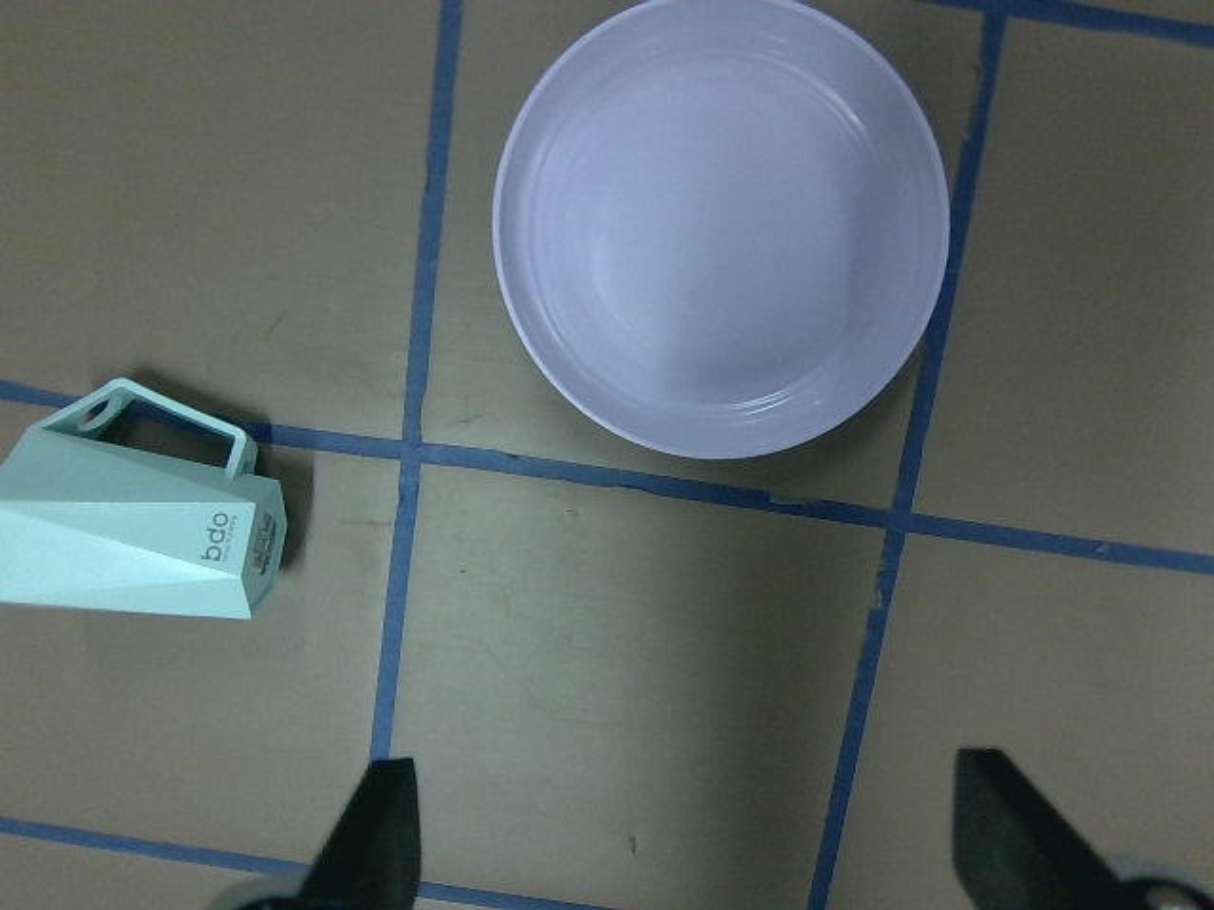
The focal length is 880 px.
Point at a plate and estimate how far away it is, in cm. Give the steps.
Location: (723, 190)
Endpoints: (494, 229), (947, 229)
Size in the image = 947 - 494 = 453 px
True size ~ 20.0 cm
Depth = focal length * true size / size in the image = 880 * 20.0 / 453 = 38.9 cm
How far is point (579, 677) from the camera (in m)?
0.453
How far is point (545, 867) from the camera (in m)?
0.473
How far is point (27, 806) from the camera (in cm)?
46.9
